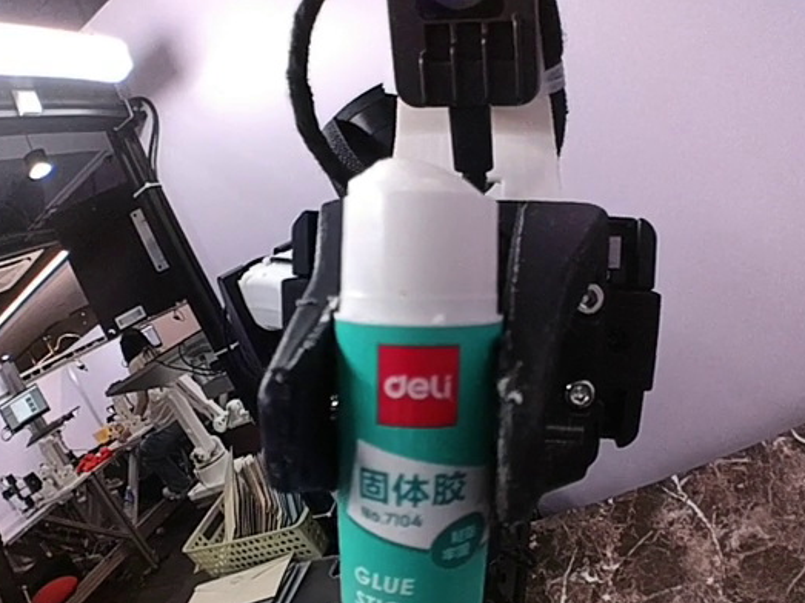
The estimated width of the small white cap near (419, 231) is 2 centimetres.
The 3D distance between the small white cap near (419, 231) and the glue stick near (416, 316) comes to 1 centimetre.
